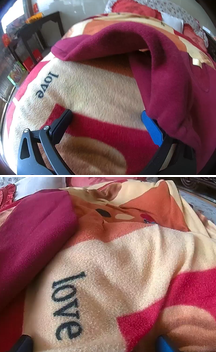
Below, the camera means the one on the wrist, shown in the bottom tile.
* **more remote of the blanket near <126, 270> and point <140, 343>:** The blanket near <126, 270>.
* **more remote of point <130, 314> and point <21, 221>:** Point <21, 221>.
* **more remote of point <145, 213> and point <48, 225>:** Point <145, 213>.
